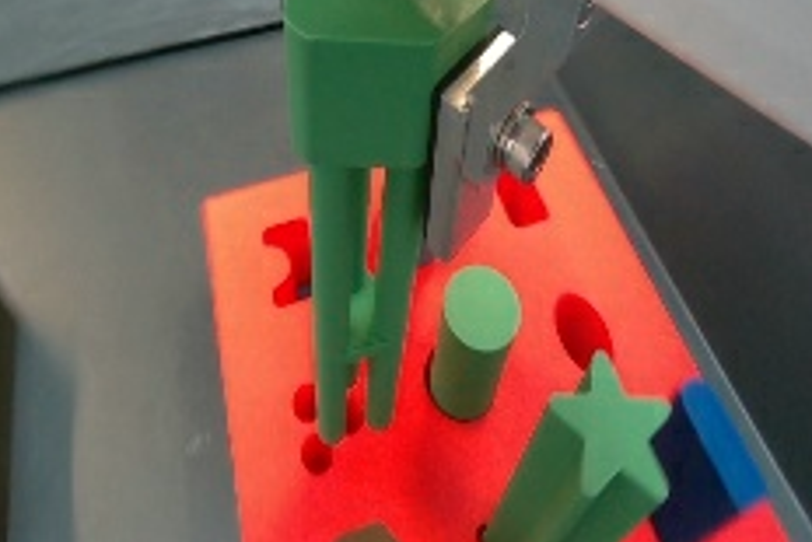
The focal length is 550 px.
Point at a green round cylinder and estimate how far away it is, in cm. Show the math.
Pixel: (481, 312)
Edge pixels: (440, 336), (509, 350)
Apparent size = √((509 − 440)² + (350 − 336)²) = 70 px
True size ≈ 2.8 cm
Depth = focal length × true size ÷ apparent size = 550 × 2.8 ÷ 70 = 22.0 cm
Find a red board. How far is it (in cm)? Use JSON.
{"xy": [432, 477], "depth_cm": 24.7}
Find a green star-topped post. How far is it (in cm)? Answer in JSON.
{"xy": [589, 473], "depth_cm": 14.6}
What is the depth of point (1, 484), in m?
0.285
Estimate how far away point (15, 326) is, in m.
0.334
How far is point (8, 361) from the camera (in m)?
0.316
